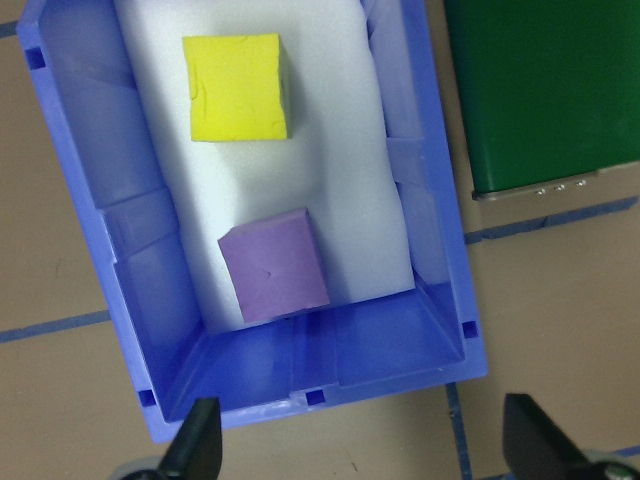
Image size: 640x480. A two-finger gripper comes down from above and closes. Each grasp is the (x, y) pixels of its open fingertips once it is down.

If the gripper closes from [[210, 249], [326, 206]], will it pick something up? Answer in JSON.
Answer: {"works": true}

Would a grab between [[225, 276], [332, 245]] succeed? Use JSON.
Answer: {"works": true}

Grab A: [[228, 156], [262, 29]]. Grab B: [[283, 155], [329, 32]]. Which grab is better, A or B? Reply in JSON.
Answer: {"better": "A", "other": "slips"}

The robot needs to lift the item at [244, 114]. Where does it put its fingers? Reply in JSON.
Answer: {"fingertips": [[183, 96], [299, 93]]}

